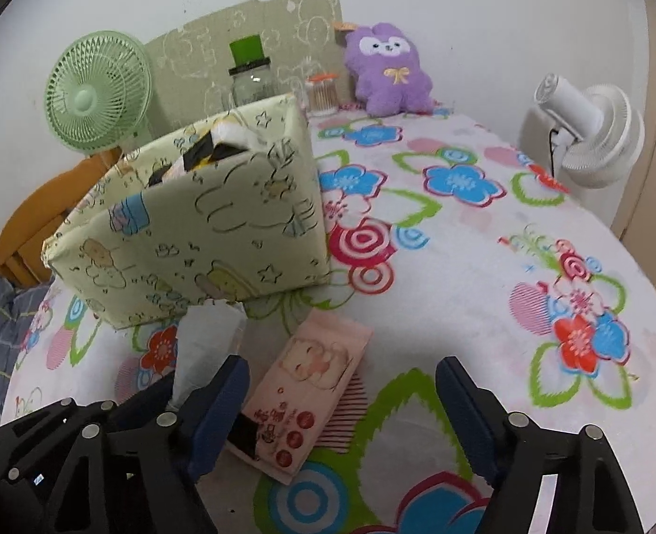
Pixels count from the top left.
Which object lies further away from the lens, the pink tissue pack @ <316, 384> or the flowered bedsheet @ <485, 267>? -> flowered bedsheet
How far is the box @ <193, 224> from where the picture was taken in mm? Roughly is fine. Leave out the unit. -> 138
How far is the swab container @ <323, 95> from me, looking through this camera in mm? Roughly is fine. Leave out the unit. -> 458
